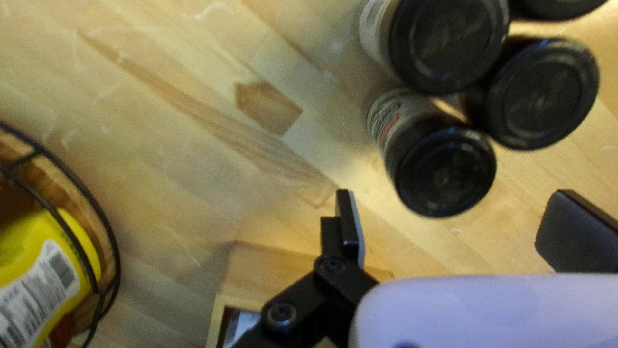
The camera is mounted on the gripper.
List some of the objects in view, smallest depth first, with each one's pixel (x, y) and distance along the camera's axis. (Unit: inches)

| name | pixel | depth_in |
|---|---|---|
| spice jar | [434, 47] | 4.9 |
| spice jar | [540, 91] | 5.2 |
| spice jar | [438, 166] | 5.7 |
| yellow mustard bottle | [43, 278] | 8.5 |
| black wire basket | [21, 156] | 9.0 |

